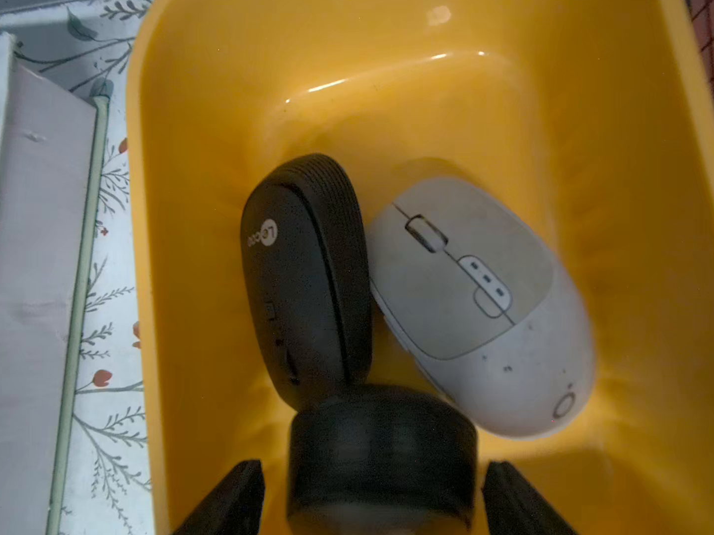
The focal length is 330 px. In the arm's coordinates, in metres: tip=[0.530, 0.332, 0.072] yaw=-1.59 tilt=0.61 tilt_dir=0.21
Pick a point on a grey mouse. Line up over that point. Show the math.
Grey mouse: pixel (481, 306)
Where the gripper would land: (396, 430)
Gap right in the image ≈ 0.032 m
Gap up in the image ≈ 0.048 m
Image right, in the arm's axes = (cos(yaw), sin(yaw)) = (cos(-1.59), sin(-1.59)) = (-0.019, -1.000)
Image up, in the arm's axes = (-sin(yaw), cos(yaw)) = (1.000, -0.019)
Move = gap right · image right + gap up · image up = 0.032 · (-0.019, -1.000) + 0.048 · (1.000, -0.019) = (0.047, -0.033) m
Goal = tip + move = (0.530, 0.332) + (0.047, -0.033) = (0.577, 0.299) m
Length of the move = √(0.047² + (-0.033)²) = 0.057 m
Lined up before the move (within 0.02 m)? 0.057 ≥ 0.02, so no
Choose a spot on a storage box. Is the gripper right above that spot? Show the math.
Storage box: pixel (636, 255)
Where the gripper would land: (396, 430)
Gap right in the image ≈ 0.085 m
Gap up in the image ≈ 0.064 m
Image right, in the arm's axes = (cos(yaw), sin(yaw)) = (cos(-1.59), sin(-1.59)) = (-0.019, -1.000)
Image up, in the arm's axes = (-sin(yaw), cos(yaw)) = (1.000, -0.019)
Move = gap right · image right + gap up · image up = 0.085 · (-0.019, -1.000) + 0.064 · (1.000, -0.019) = (0.062, -0.086) m
Goal = tip + move = (0.530, 0.332) + (0.062, -0.086) = (0.592, 0.246) m
Length of the move = √(0.062² + (-0.086)²) = 0.106 m
Lined up (within 0.02 m)? 0.106 ≥ 0.02, so no
